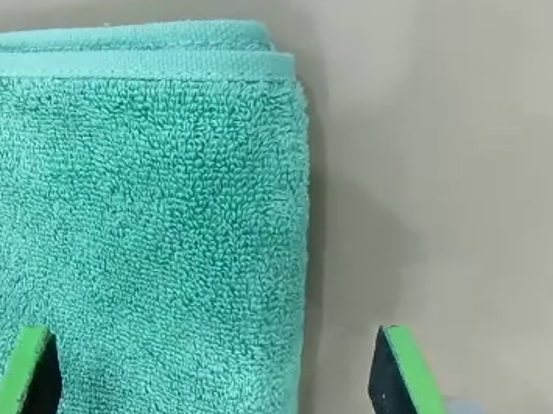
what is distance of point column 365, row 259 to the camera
16.0 cm
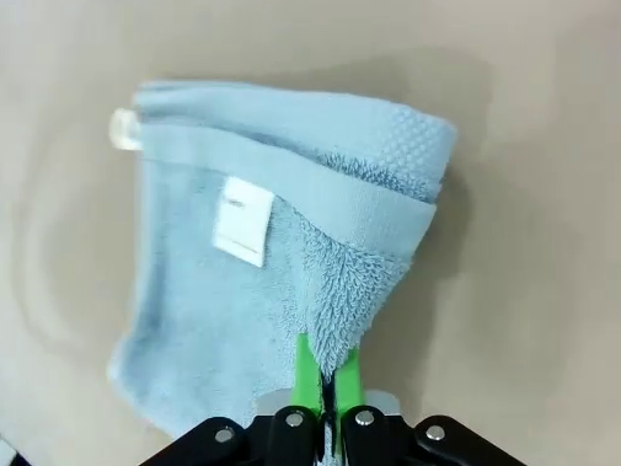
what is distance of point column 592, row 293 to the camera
15.7 cm
